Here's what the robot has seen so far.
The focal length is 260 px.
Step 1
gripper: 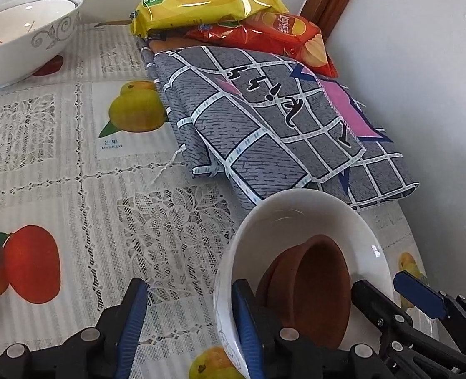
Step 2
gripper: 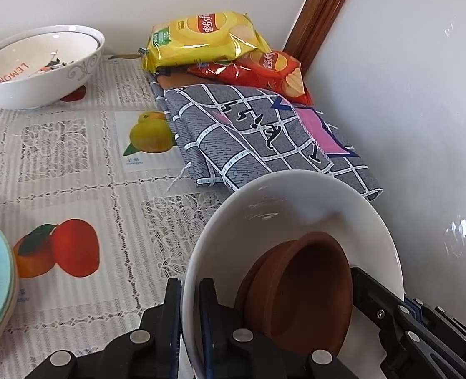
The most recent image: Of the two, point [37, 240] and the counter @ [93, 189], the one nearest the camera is point [37, 240].
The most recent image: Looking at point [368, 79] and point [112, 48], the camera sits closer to point [112, 48].
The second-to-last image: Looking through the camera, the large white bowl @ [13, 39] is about 12.9cm away.
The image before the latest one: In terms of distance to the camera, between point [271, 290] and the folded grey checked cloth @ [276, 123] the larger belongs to the folded grey checked cloth @ [276, 123].
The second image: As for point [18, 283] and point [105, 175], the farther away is point [105, 175].
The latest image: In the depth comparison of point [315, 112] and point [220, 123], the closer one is point [220, 123].
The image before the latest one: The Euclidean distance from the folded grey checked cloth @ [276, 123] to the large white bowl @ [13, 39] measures 24.4cm.
